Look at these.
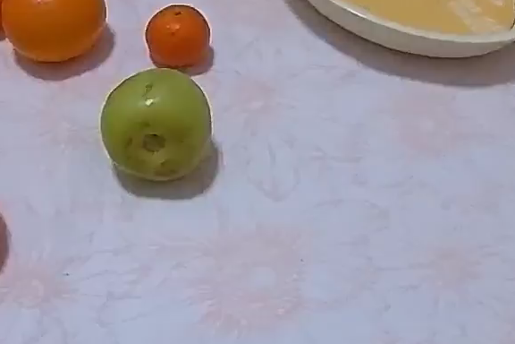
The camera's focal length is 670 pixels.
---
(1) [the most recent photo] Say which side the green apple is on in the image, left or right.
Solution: left
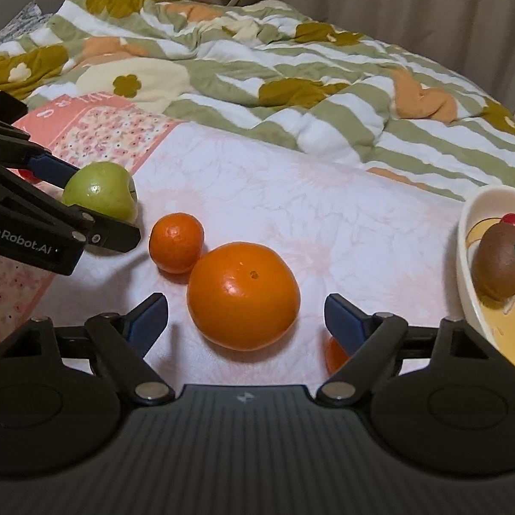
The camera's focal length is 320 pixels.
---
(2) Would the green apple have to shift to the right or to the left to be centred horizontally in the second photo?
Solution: right
